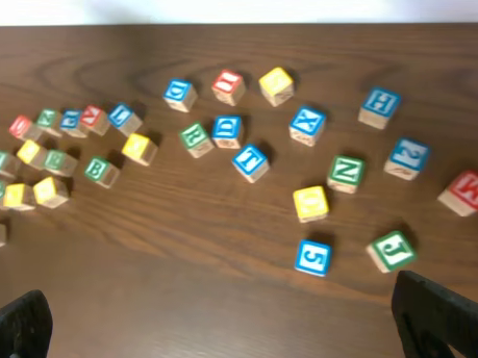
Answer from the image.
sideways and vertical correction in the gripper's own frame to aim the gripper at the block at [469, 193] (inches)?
Right 9.7 in, then down 2.7 in
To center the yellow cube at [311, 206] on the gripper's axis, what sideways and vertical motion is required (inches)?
Right 4.2 in, then down 3.9 in
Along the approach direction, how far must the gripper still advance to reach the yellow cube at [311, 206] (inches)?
9.7 in
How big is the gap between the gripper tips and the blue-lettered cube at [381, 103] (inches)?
14.1 in
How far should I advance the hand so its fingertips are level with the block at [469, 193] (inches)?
8.7 in
